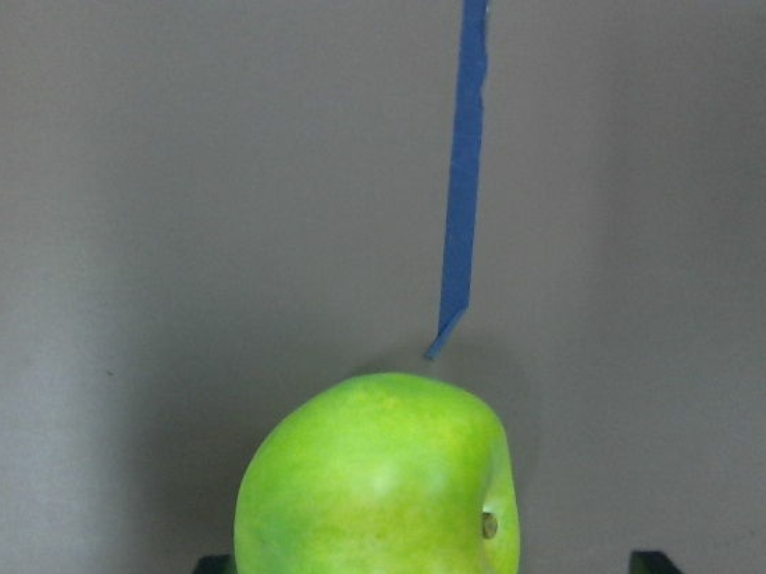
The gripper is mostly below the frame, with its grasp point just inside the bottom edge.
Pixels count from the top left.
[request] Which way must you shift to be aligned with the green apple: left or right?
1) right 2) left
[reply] 2
